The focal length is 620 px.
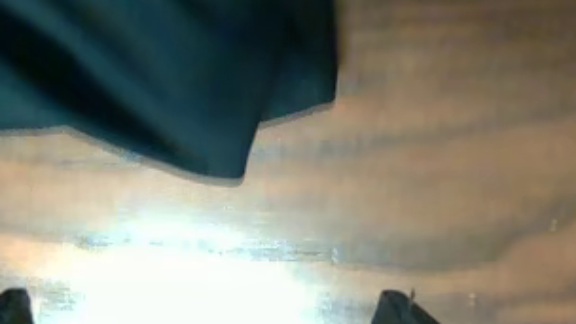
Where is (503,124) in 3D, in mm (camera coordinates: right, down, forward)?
(58, -11, 178)

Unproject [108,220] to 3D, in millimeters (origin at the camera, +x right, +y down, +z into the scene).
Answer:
(-57, 19, 190)

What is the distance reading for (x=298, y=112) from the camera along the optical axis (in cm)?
18.0

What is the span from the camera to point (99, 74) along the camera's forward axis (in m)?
0.179

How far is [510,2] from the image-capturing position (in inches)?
6.79

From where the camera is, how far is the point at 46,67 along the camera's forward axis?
17.9 cm

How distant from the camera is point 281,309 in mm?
191

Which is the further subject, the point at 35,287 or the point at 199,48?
the point at 35,287

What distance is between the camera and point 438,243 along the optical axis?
18.4 centimetres

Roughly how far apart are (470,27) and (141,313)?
13.0 centimetres

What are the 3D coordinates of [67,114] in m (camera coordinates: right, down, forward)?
(-0.067, -0.014, 0.180)

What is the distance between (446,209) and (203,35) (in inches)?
3.34

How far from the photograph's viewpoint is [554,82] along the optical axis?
0.574 feet

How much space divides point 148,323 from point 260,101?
0.260 feet

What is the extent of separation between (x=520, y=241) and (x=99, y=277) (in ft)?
0.411

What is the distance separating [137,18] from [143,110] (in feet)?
0.090

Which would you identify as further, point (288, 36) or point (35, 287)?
point (35, 287)

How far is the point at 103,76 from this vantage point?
179 mm

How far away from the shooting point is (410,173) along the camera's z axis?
0.596ft

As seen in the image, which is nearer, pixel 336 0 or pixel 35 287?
pixel 336 0

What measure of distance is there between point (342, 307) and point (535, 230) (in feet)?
0.190
